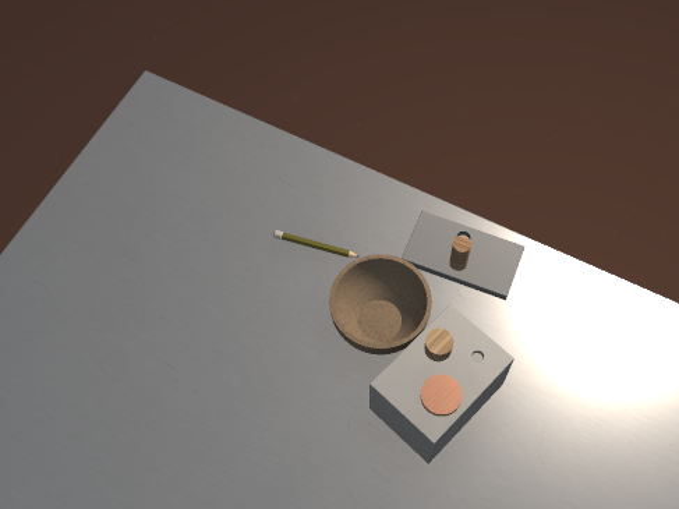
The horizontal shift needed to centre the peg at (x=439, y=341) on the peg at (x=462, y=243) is 12 cm.
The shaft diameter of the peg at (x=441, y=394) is 3 cm.
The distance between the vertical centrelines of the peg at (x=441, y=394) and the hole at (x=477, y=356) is 5 cm.
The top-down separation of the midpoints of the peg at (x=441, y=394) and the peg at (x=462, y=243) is 16 cm.
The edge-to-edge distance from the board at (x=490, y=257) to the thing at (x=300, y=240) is 4 cm.
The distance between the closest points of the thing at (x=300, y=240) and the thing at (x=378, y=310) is 3 cm.
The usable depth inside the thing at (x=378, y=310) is 5 cm.
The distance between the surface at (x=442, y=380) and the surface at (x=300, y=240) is 22 cm.
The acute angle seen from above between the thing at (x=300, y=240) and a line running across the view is 18°.
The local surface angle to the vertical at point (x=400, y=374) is 90°.
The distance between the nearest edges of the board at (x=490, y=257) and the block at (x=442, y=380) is 5 cm.
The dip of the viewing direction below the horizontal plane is 63°.
